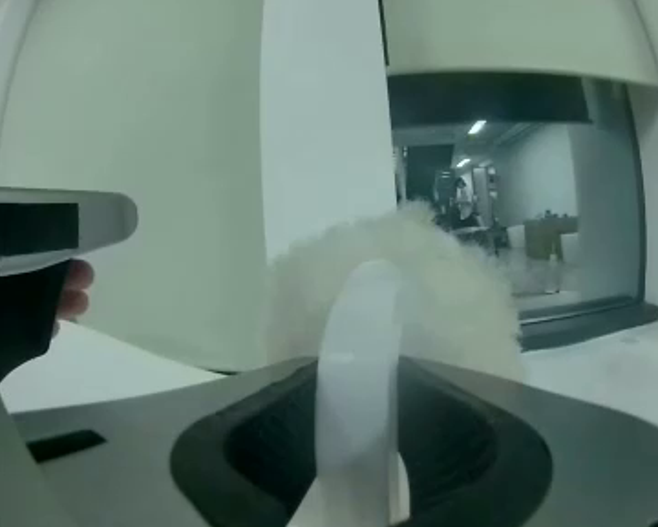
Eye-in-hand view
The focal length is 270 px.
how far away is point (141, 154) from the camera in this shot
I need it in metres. ~0.662 meters
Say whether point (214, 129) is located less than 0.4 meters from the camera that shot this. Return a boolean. False
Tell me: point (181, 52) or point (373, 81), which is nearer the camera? Point (373, 81)
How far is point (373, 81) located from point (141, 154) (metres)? ~0.651 meters
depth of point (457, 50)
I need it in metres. ~0.429 meters
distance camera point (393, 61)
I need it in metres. ~0.461 meters
